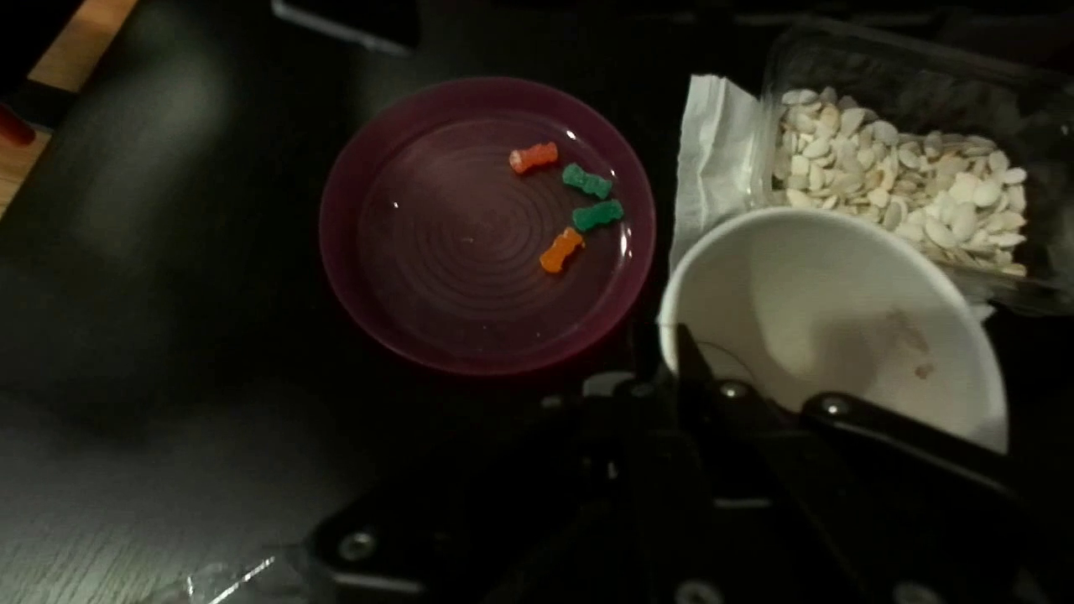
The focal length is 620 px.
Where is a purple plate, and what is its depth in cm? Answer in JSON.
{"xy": [441, 225], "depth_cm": 35.8}
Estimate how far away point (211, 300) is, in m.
0.338
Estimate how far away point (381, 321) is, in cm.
33.1
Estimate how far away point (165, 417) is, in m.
0.316
